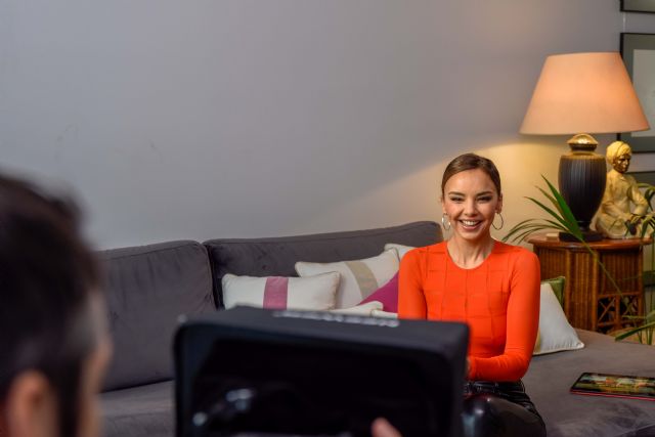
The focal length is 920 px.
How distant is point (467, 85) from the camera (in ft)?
12.8

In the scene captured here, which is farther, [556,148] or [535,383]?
[556,148]

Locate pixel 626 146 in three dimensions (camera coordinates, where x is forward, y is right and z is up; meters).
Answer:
(4.06, 1.32, 0.31)

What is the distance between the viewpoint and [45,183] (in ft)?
2.11

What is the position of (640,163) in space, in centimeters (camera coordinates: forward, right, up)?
(451, 153, 27)

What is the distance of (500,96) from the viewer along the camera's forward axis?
13.1 feet

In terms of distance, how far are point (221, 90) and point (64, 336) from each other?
2.73 meters

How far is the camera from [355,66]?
11.7ft

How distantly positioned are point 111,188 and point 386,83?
120 cm

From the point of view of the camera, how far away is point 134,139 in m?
3.10

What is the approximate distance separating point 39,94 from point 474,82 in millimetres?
1840

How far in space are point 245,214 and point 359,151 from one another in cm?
55

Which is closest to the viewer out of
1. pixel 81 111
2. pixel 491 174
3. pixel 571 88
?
pixel 491 174

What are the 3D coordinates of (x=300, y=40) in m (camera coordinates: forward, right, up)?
(3.43, -0.10, 0.66)

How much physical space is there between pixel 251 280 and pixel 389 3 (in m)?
1.37

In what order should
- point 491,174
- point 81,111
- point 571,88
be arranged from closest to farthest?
point 491,174 < point 81,111 < point 571,88

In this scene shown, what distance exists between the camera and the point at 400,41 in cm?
368

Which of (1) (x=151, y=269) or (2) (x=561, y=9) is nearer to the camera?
(1) (x=151, y=269)

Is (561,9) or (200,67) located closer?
(200,67)

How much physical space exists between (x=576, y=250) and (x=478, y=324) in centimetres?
156

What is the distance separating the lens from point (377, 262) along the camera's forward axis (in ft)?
10.1

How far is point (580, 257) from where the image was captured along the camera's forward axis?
12.6 ft

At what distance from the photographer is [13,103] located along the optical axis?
9.43ft
